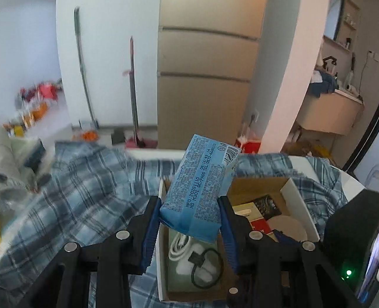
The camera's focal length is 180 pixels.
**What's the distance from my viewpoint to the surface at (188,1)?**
621 mm

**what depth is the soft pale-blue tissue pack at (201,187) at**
119 mm

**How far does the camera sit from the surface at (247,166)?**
379 mm

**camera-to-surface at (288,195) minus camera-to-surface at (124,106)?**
-1213 mm

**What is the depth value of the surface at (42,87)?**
1834 mm

